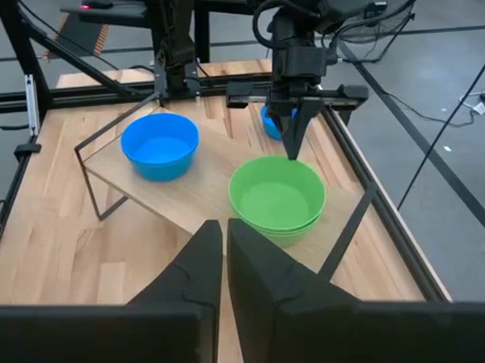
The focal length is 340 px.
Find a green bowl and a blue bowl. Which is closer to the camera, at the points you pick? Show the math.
Green bowl: pixel (275, 188), depth ≈ 48.2 cm
Blue bowl: pixel (160, 137), depth ≈ 58.4 cm
Depths: 48.2 < 58.4
Closer to the camera: green bowl
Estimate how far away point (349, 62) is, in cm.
273.6
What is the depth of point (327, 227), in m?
0.465
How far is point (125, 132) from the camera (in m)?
0.540
